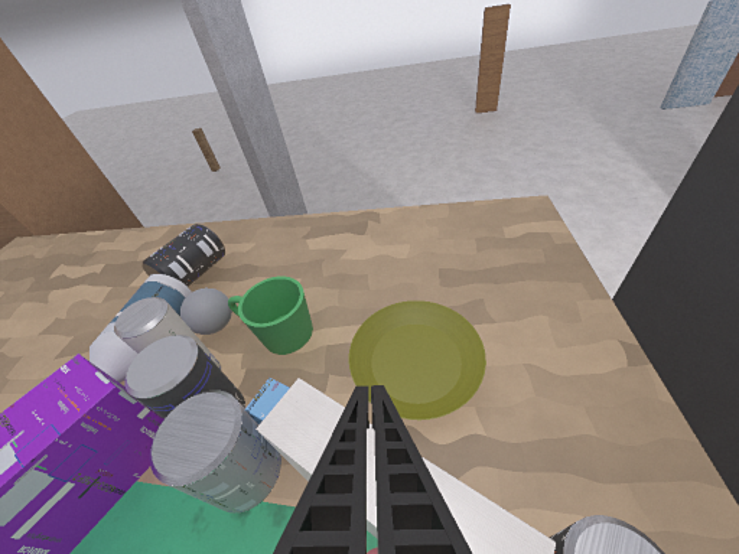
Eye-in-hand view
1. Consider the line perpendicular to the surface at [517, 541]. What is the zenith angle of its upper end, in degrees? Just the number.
0
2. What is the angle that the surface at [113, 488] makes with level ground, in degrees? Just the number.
90
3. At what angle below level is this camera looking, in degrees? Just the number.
44
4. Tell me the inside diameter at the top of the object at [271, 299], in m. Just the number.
0.075
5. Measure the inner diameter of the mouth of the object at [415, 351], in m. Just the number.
0.159
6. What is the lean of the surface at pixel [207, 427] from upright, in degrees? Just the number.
90
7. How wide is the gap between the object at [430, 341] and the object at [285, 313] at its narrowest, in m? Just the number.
0.065
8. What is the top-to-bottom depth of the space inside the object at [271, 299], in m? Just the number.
0.067
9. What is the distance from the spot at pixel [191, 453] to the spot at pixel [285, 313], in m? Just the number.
0.243
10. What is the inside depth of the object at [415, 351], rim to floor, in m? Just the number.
0.019
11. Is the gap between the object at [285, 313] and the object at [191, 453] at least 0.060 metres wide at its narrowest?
yes
